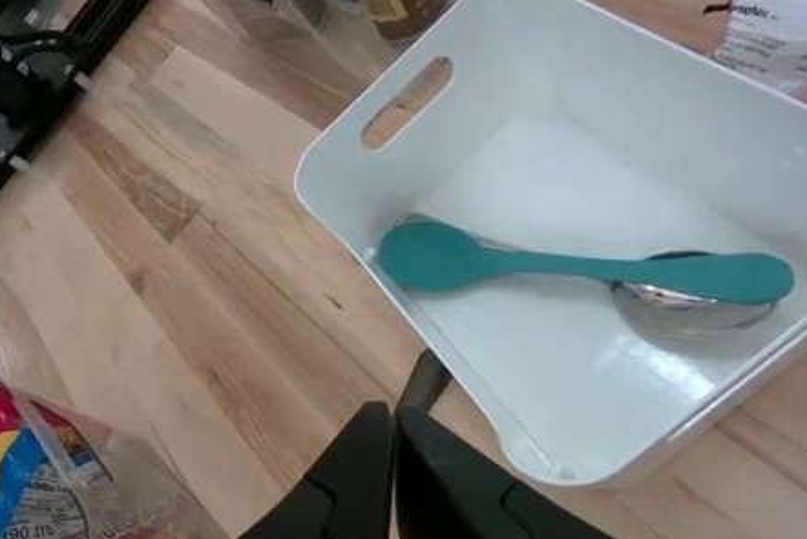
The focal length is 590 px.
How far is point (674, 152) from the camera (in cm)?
25.3
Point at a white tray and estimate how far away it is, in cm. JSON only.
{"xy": [539, 179], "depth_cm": 30.6}
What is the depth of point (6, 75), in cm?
57.7
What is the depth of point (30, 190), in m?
0.590
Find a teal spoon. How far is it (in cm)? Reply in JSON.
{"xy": [559, 265], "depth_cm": 26.4}
